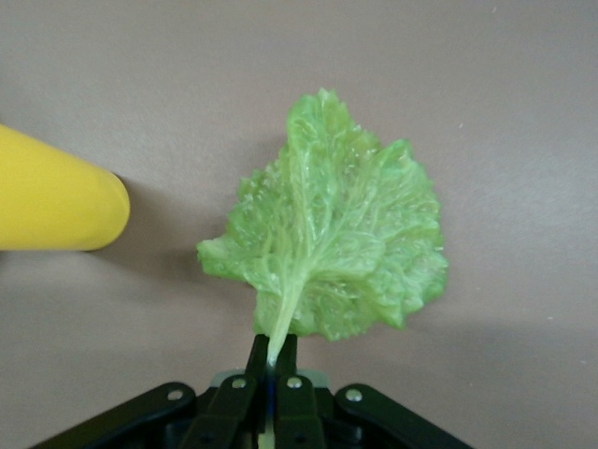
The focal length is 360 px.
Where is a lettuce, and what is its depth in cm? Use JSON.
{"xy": [333, 234], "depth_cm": 15.4}
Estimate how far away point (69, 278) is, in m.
0.203
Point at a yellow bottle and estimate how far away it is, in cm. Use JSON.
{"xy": [61, 201], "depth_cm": 14.7}
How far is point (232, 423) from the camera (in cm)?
9.2
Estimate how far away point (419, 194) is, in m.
0.173
